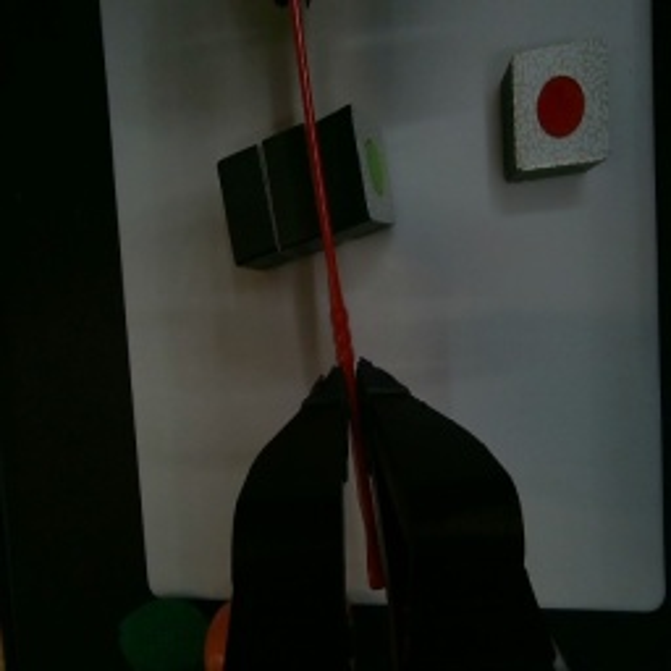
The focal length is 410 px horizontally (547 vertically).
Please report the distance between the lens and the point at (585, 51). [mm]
Approximately 163 mm.
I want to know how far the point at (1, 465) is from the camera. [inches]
9.8 in.
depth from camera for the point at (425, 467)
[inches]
I'd say 3.1 in.
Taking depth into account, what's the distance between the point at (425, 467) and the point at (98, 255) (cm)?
The distance is about 22.1 cm.
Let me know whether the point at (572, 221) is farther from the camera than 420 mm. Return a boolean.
False
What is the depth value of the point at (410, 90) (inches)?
The point at (410, 90) sits about 7.9 in away.
